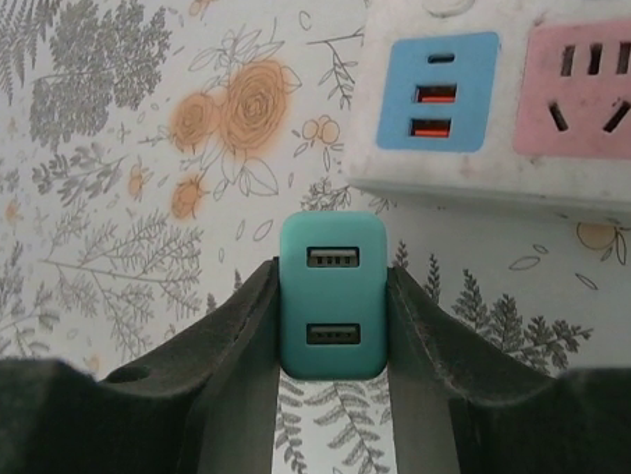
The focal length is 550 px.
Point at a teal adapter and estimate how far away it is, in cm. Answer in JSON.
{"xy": [333, 251], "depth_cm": 13.1}
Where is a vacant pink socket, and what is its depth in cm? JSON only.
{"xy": [596, 85], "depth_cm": 13.0}
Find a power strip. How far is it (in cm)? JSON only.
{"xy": [563, 109], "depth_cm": 13.4}
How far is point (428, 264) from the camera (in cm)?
18.2
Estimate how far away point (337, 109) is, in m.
0.216
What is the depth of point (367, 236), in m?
0.131
